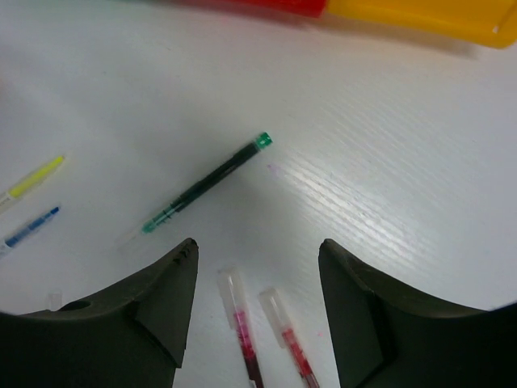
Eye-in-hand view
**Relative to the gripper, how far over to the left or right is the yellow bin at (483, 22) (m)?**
0.134 metres to the right

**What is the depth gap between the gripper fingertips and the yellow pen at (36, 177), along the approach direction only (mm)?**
85 millimetres

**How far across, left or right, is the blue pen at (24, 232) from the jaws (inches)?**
6.9 inches to the left

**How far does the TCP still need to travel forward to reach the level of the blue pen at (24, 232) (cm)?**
5.6 centimetres

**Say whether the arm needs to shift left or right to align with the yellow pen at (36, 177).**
left

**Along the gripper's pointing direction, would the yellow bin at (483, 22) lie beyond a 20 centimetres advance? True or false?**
false

